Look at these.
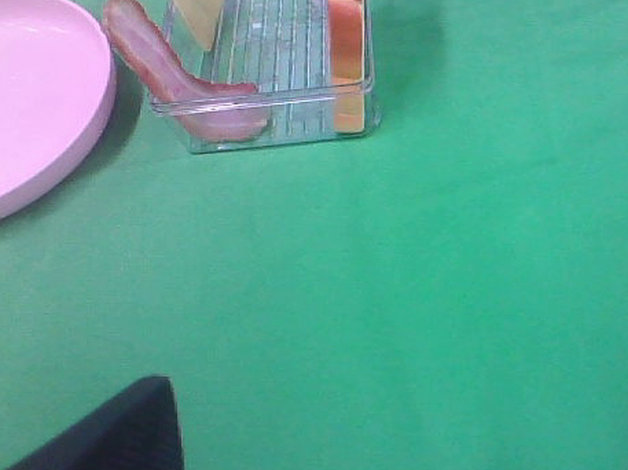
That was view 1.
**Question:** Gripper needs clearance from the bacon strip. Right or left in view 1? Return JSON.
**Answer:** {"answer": "right"}

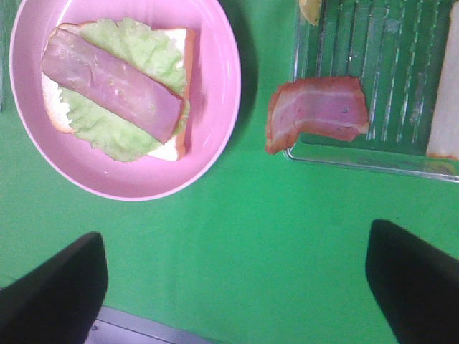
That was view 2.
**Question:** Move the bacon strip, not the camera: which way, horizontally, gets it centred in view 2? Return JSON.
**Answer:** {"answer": "left"}

